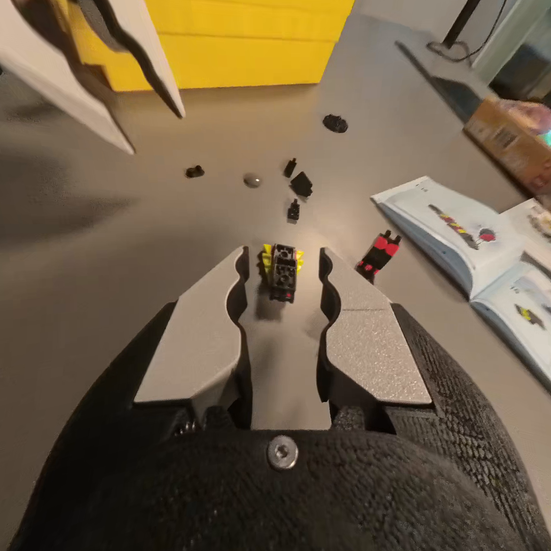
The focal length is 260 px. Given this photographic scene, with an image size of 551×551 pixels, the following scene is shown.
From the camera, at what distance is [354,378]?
67 millimetres

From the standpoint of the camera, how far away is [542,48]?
2.412 m

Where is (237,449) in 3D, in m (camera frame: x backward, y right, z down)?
(-0.051, -0.007, 0.034)

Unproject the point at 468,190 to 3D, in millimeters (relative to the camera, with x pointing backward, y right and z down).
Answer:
(-308, 239, -106)

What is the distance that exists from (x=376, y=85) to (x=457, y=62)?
35.0 centimetres

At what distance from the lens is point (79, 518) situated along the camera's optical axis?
0.044m

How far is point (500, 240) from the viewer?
9.25 inches

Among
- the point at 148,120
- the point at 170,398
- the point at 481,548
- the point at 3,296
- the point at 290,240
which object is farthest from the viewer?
the point at 148,120

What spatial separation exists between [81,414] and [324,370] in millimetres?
61

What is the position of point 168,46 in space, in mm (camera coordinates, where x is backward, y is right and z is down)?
(-248, -101, -219)

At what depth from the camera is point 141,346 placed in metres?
0.079

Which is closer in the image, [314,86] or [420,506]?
[420,506]

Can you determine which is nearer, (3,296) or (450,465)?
(450,465)

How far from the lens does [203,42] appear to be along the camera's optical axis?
10.11 inches

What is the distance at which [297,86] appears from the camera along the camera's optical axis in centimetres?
34.9

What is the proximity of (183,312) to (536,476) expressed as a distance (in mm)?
234

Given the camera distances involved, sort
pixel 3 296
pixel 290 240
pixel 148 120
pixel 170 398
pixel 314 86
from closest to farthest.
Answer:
pixel 170 398, pixel 3 296, pixel 290 240, pixel 148 120, pixel 314 86

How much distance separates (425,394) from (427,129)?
432 millimetres

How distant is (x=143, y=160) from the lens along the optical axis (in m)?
0.224

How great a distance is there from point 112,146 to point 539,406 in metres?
0.391

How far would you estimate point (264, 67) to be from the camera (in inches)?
12.15

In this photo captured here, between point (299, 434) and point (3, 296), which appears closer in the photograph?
point (299, 434)

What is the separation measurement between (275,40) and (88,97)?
0.244 metres
